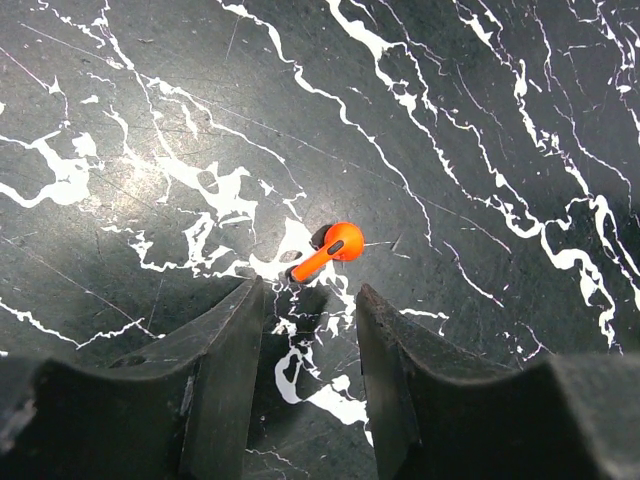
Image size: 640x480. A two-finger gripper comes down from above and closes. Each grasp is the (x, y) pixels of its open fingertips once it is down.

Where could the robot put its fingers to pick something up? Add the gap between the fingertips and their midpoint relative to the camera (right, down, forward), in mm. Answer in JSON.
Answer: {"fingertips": [[327, 297], [339, 201]], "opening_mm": 40, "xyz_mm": [9, 3, 164]}

